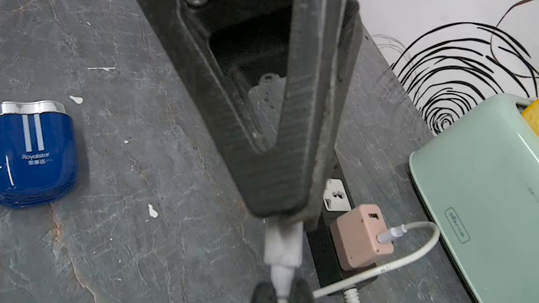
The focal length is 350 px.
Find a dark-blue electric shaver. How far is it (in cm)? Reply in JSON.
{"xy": [27, 157], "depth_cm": 22.9}
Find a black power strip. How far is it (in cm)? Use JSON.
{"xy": [330, 268], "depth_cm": 31.6}
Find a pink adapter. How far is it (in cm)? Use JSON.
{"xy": [359, 234], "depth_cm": 29.5}
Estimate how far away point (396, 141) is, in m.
0.549
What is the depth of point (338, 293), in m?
0.321
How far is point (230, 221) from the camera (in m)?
0.314
